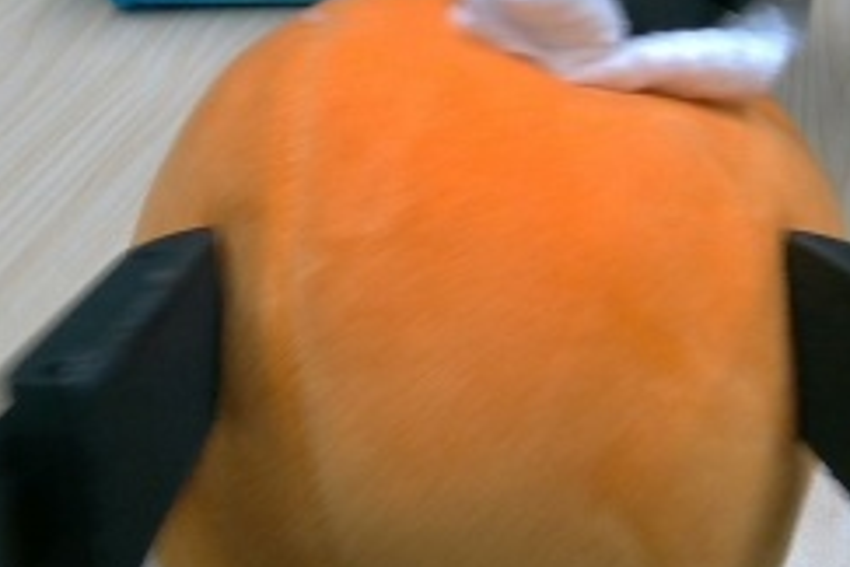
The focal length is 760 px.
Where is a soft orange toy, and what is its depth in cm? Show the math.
Location: (505, 467)
Opposite edges: (229, 311), (785, 311)
Apparent size = 785 − 229 = 556 px
True size ≈ 6.4 cm
Depth = focal length × true size / apparent size = 760 × 6.4 / 556 = 8.7 cm
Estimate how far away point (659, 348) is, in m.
0.09
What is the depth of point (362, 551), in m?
0.08
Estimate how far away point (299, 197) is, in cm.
8.2
